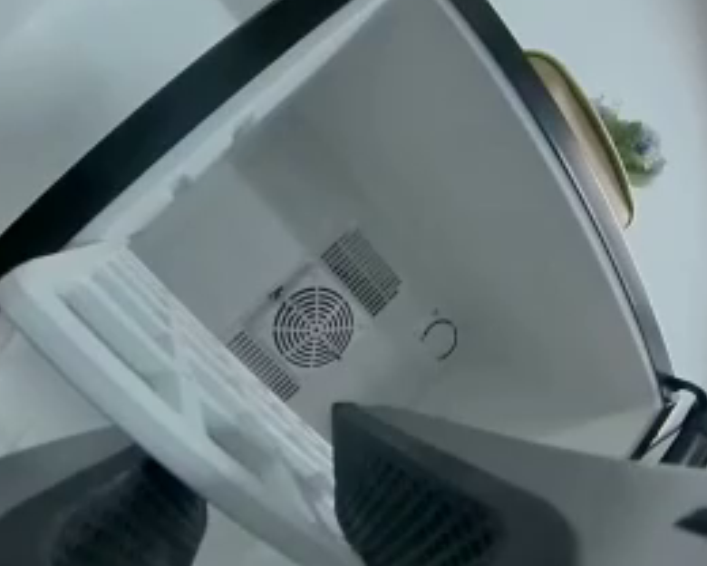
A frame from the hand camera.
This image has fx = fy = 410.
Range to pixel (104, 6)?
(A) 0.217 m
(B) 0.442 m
B
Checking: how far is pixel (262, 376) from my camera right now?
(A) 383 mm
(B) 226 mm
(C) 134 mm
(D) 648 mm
A
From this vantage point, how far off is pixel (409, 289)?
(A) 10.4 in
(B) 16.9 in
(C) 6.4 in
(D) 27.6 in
B
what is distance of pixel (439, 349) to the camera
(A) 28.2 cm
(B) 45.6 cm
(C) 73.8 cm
B
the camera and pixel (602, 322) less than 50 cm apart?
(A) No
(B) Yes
B
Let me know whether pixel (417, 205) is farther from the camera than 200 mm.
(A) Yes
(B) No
A
